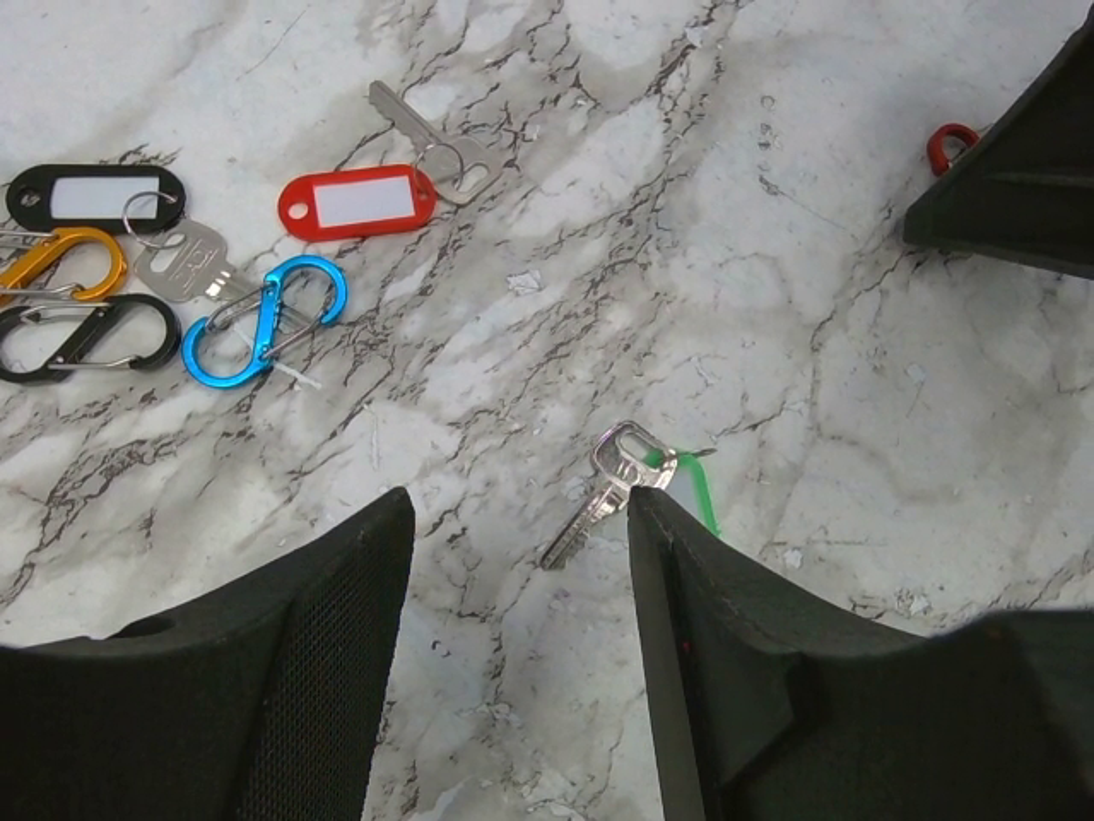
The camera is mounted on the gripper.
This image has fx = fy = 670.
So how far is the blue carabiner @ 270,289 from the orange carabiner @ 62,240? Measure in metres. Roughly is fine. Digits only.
0.06
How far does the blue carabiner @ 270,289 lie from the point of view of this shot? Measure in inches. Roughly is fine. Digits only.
8
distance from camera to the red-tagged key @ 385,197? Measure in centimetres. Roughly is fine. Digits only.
21
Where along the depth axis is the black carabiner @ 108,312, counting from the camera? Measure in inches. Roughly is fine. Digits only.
7
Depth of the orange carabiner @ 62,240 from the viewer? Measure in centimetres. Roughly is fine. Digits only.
19
